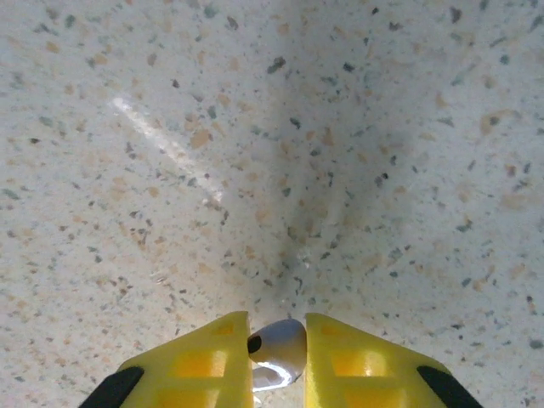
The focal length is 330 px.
| lens-to-point at (152, 225) distance | 9.2 cm |
| farther item, the white bud located at (280, 344) vs the point at (163, 337) | the point at (163, 337) |
| depth to the point at (89, 137) | 8.3 cm |
| which nearer the point at (310, 163) vs the point at (8, 265) | the point at (310, 163) |
| camera range to the point at (245, 49) | 7.0 cm |
| lens-to-point at (512, 302) distance | 8.9 cm |
